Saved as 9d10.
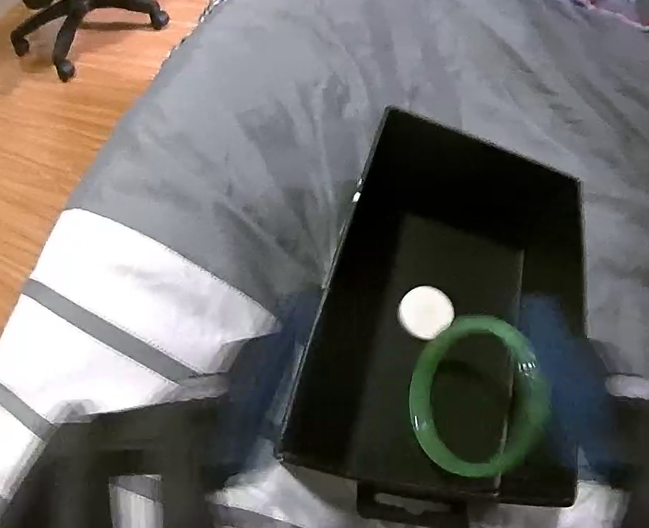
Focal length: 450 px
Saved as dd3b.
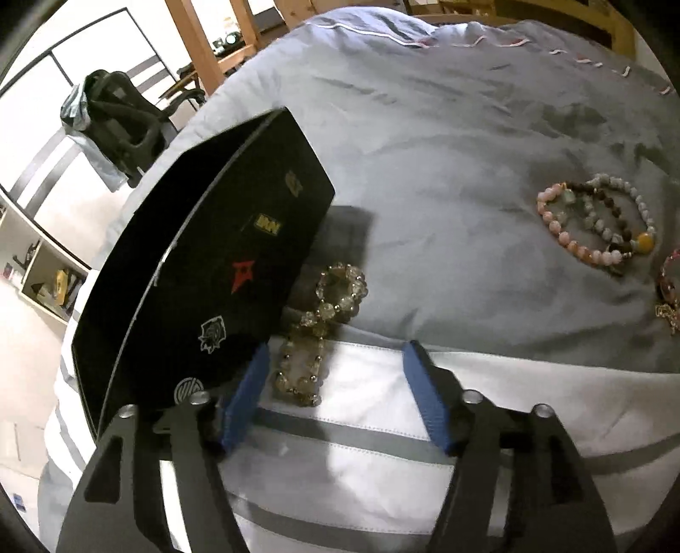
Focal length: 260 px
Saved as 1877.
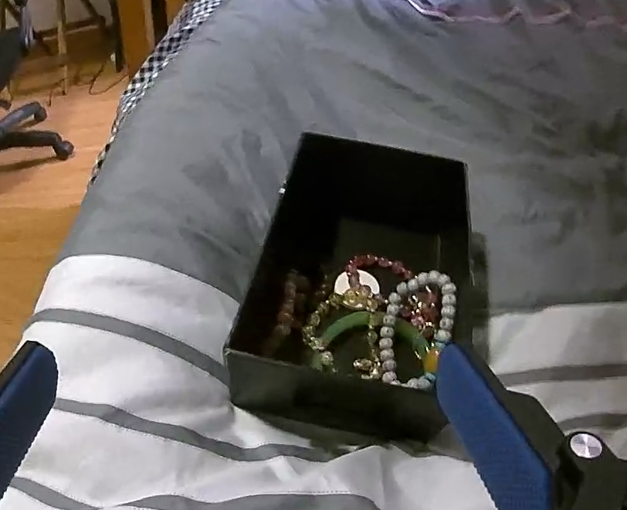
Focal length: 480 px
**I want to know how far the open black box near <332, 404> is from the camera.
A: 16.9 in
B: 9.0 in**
B

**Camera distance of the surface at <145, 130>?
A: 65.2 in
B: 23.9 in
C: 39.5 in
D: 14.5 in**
D

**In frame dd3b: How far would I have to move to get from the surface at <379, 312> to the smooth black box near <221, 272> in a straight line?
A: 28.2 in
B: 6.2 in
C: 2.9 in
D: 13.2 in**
C

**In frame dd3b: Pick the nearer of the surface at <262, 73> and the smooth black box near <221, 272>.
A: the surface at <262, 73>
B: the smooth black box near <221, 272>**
B

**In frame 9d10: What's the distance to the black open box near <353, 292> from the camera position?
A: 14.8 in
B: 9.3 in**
B

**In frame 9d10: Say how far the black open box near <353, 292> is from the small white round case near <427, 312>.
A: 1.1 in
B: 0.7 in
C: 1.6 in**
C

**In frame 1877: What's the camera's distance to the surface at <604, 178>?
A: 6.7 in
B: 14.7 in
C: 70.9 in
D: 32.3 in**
B

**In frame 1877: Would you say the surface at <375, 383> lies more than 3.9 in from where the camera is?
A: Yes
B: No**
A

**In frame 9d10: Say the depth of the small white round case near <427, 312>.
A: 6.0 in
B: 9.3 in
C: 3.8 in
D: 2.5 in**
B

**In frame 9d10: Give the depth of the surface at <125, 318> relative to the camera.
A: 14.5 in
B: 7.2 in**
B

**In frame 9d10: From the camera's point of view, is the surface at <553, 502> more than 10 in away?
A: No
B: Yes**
A

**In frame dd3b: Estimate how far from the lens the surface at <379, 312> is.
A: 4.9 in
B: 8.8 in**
A

